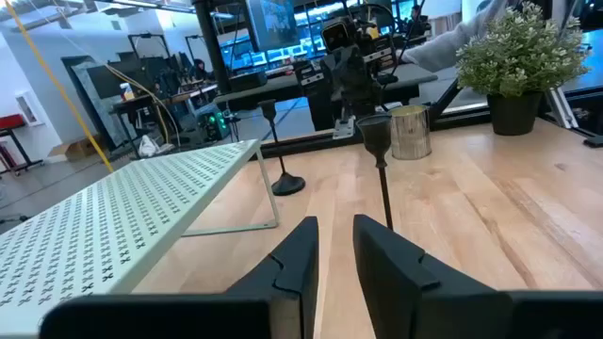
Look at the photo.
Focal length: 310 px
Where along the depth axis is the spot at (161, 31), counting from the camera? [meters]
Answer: approximately 4.524 meters
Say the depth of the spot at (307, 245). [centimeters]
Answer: approximately 8.0 centimeters
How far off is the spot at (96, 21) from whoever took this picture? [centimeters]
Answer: approximately 429.0 centimeters
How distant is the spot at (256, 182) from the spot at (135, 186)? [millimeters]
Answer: approximately 321 millimeters
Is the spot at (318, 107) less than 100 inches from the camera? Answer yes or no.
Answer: yes
